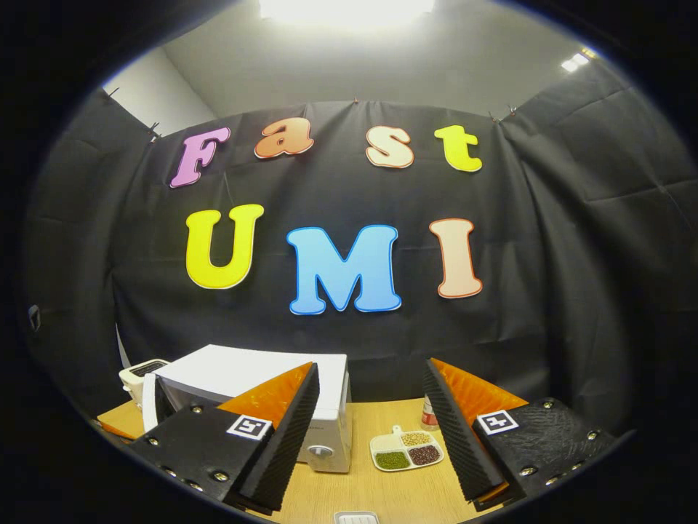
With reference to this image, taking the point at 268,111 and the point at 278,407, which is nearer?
the point at 278,407

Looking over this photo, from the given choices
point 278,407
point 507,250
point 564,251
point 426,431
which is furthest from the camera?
point 507,250

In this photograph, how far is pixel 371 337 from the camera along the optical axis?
2.122 ft

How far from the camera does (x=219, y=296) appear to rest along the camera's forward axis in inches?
25.57

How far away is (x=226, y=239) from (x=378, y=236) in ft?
1.584

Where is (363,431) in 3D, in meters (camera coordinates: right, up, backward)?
(0.026, -0.481, -0.432)

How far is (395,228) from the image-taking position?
2.274ft

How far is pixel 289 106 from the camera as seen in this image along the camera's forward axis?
2.363 ft

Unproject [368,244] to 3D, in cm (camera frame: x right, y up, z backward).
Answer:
(5.9, 6.0, -68.1)

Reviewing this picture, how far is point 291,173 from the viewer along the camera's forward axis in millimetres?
695

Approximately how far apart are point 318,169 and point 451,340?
0.753 metres

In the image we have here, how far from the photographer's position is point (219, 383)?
1.039ft

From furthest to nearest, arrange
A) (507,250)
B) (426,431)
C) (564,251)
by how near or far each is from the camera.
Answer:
(507,250), (564,251), (426,431)

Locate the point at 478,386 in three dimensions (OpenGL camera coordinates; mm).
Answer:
(68, -76, -92)

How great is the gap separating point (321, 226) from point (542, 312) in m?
0.811

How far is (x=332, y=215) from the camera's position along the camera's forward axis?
2.263 feet

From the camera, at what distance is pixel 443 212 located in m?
0.699

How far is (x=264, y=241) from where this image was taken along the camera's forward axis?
674mm

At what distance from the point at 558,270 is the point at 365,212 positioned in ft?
2.205

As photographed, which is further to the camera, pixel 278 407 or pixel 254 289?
pixel 254 289

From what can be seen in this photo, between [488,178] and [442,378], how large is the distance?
87.4 cm

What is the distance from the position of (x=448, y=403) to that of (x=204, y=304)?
30.40 inches

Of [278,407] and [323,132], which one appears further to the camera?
[323,132]
